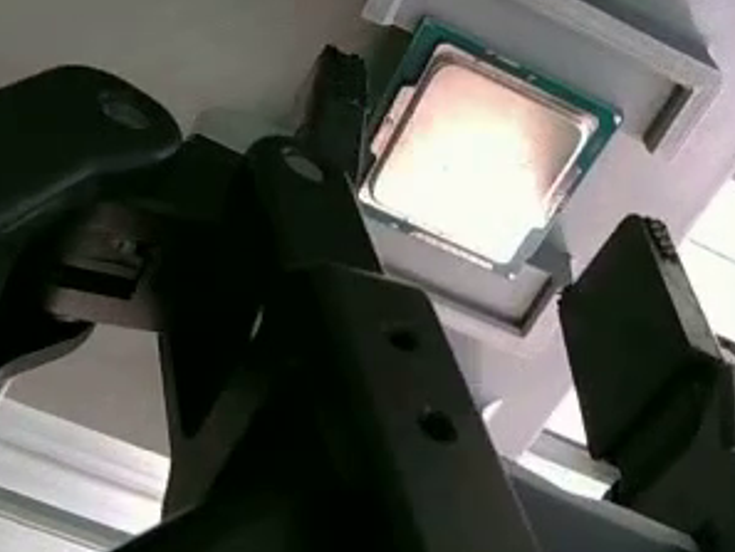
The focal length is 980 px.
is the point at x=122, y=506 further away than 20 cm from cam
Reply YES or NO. YES
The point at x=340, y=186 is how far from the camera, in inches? 4.5 in
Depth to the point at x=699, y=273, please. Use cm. 19.8 cm
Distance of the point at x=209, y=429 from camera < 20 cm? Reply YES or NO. YES
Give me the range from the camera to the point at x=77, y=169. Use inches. 3.9 in
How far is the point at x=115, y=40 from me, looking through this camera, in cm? 17.1 cm
